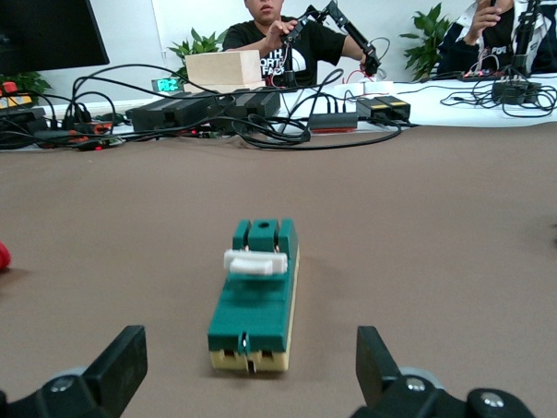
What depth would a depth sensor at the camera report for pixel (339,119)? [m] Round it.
That's 0.69 metres.
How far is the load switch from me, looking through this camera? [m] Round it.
Maybe 0.22 metres.
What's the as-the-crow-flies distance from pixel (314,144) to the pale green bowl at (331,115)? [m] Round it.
I can't tell, because I don't see any pale green bowl.
